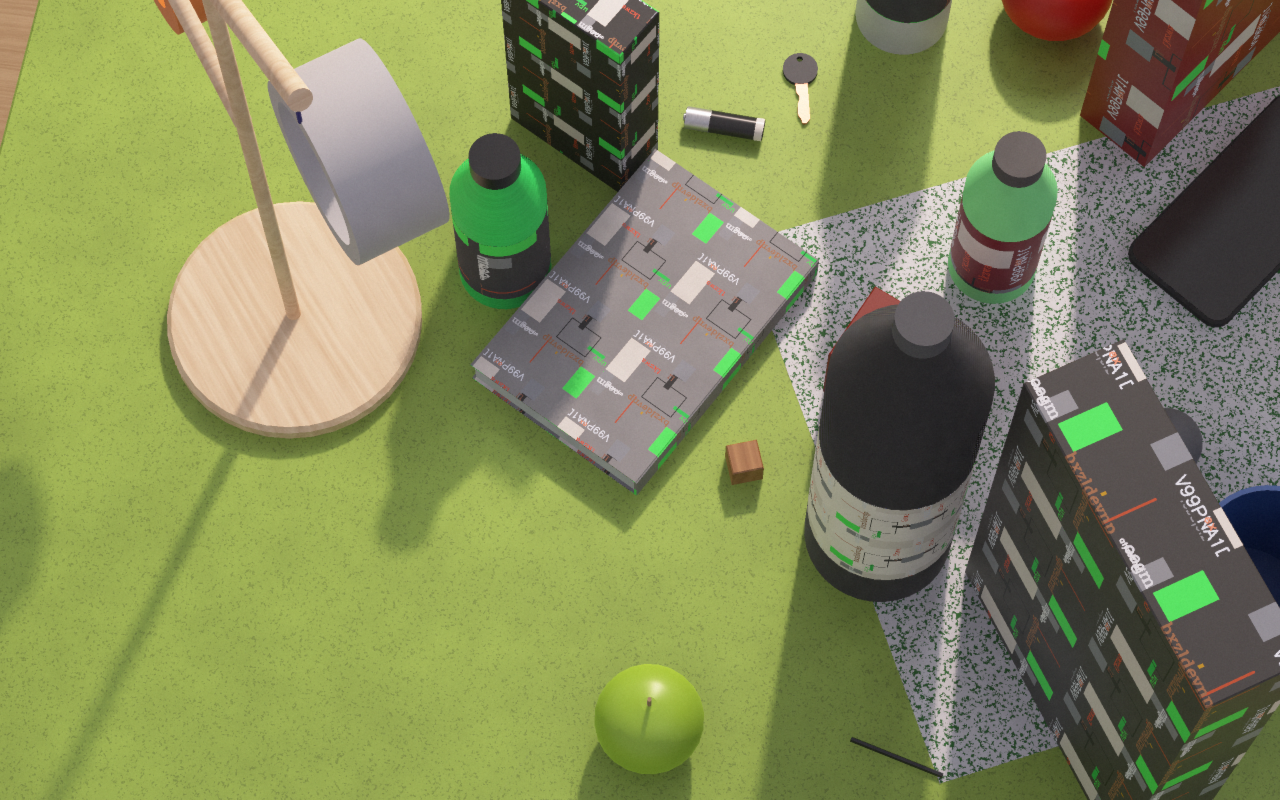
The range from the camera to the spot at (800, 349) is 1.80 m.
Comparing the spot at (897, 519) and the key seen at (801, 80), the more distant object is the key seen at (801, 80).
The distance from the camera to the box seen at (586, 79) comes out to 1.73 m.
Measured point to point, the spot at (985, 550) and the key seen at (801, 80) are 0.36 m apart.
